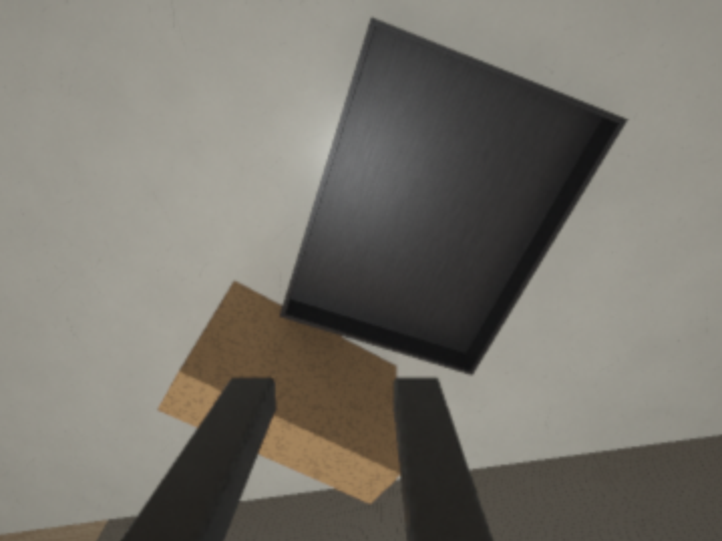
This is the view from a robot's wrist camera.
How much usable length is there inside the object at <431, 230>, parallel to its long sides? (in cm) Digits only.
27.2
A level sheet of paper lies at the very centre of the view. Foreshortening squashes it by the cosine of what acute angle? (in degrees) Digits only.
28
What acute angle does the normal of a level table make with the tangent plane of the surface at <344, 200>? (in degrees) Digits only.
90
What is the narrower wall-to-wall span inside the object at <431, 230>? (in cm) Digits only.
20.7
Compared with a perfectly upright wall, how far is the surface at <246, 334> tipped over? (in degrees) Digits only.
0
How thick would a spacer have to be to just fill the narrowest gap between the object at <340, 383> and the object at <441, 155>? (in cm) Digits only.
0.9
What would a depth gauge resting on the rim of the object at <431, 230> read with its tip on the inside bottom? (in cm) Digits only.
3.1
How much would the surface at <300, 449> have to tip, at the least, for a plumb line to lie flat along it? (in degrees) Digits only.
90
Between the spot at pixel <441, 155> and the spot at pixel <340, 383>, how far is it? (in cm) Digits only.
23.8
